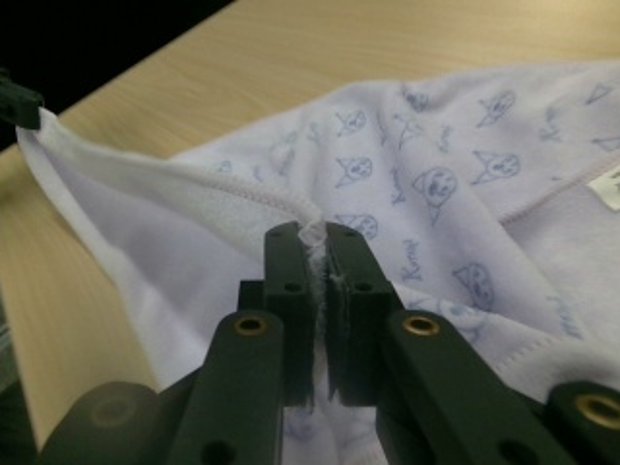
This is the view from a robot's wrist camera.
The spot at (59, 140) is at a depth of 0.292 meters.
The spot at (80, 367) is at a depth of 0.227 meters.
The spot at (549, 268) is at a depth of 0.197 meters.
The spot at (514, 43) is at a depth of 0.327 meters.
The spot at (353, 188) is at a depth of 0.255 meters.
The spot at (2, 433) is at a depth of 0.295 meters.
